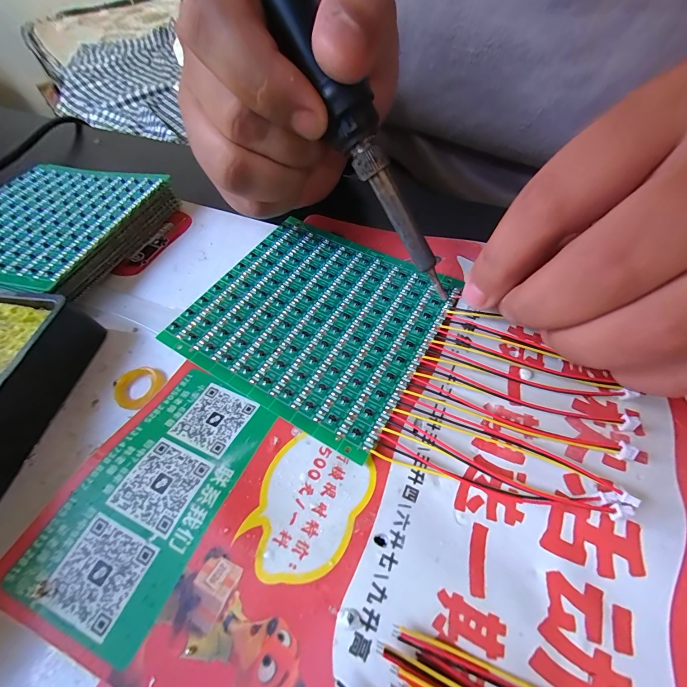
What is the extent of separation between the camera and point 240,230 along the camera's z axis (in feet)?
0.648

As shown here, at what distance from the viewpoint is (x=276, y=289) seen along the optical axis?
0.519ft

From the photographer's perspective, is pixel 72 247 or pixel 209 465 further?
pixel 72 247

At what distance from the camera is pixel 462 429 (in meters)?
0.120

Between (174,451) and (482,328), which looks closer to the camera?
(174,451)

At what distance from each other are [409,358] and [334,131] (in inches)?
3.42

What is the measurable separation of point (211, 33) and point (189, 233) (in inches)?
4.58

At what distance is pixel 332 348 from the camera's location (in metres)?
0.139

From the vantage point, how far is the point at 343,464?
11.5 cm

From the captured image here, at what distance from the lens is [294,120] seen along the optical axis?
113mm

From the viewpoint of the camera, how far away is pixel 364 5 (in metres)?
0.100

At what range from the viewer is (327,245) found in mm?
174

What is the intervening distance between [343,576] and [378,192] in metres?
0.130

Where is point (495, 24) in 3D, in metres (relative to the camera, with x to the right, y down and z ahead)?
(0.075, -0.159, 0.169)

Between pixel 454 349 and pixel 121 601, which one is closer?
pixel 121 601

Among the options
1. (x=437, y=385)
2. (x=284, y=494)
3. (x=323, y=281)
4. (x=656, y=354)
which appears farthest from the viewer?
(x=323, y=281)

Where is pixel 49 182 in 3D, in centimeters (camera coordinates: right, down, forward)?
(-17.7, -9.7, 20.4)

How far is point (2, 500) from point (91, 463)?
38mm

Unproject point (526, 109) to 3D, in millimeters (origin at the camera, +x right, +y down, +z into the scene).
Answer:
(101, -130, 188)

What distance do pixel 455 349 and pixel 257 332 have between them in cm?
8.3

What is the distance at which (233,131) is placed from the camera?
118 millimetres

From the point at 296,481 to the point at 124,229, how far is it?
16.1 cm

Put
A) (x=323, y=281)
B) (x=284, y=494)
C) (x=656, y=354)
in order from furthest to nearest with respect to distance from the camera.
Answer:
(x=323, y=281) → (x=284, y=494) → (x=656, y=354)
